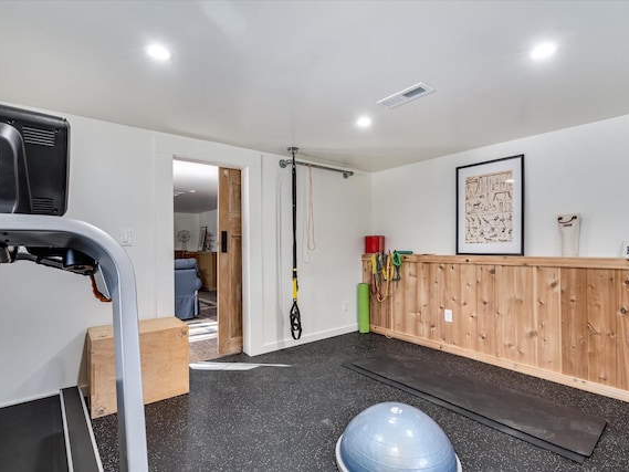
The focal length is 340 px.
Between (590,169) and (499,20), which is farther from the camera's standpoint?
(590,169)

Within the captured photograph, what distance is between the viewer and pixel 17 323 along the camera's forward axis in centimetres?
248

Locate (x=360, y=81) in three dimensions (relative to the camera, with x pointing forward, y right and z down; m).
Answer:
(2.17, 0.30, -1.00)

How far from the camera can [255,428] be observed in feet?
7.21

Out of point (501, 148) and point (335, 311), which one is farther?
point (335, 311)

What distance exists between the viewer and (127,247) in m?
2.92

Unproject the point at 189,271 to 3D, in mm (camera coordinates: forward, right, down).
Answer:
(5414, -2009, 569)

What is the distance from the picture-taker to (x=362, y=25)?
162cm

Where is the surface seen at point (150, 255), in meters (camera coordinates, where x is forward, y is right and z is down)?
(3.03, -1.47, 0.18)

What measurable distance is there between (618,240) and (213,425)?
134 inches

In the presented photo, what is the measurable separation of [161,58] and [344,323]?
3.62 meters

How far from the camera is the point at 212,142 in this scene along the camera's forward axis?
3.43 m

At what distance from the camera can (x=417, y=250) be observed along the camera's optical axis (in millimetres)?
4268

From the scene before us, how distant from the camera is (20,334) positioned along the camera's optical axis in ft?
8.16

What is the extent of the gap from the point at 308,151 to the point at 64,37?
2432mm

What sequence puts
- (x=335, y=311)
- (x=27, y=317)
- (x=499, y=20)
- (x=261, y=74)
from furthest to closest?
(x=335, y=311) > (x=27, y=317) > (x=261, y=74) > (x=499, y=20)

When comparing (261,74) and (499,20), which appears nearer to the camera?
(499,20)

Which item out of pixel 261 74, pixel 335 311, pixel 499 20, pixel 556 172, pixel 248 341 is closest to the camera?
pixel 499 20

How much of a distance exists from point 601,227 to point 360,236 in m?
2.60

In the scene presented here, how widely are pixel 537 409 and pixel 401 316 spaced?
1.93 m

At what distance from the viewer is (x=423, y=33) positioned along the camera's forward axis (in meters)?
1.69

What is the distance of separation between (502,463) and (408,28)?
2323 mm

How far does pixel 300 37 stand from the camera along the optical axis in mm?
1705
